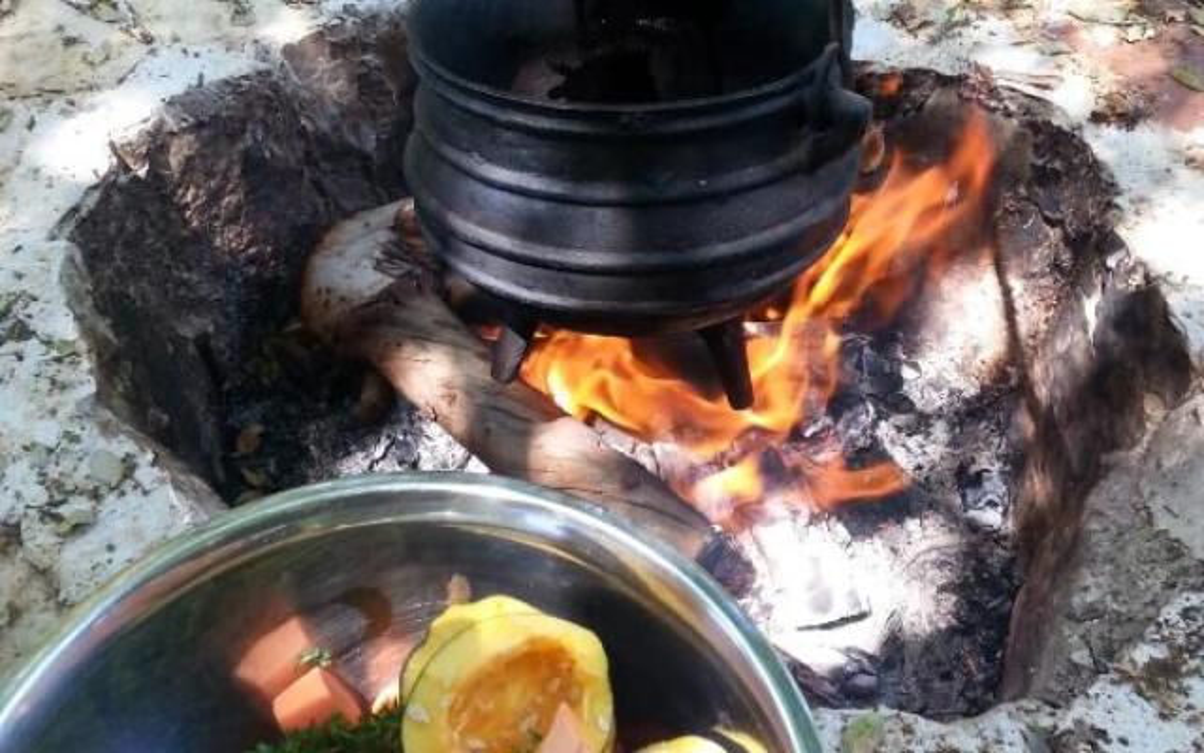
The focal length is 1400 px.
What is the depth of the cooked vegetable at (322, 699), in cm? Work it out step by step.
Opposite edges: (271, 705), (362, 705)
True span ≈ 3.6 cm
Apparent span = 362 − 271 = 91 px
Depth = focal length × true span / apparent span = 1400 × 3.6 / 91 = 55.4 cm
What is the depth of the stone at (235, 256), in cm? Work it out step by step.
Opposite edges: (326, 24), (229, 503)
True span ≈ 36.1 cm
Apparent span = √((326 − 229)² + (503 − 24)²) = 489 px
Depth = focal length × true span / apparent span = 1400 × 36.1 / 489 = 103.4 cm
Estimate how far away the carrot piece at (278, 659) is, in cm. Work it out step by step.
Opposite edges: (242, 683), (306, 627)
True span ≈ 3.5 cm
Apparent span = √((306 − 242)² + (683 − 627)²) = 85 px
Depth = focal length × true span / apparent span = 1400 × 3.5 / 85 = 57.6 cm
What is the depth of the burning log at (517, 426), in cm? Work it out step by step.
Opposite edges: (379, 206), (739, 592)
True span ≈ 36.2 cm
Apparent span = √((739 − 379)² + (592 − 206)²) = 528 px
Depth = focal length × true span / apparent span = 1400 × 36.2 / 528 = 96.0 cm
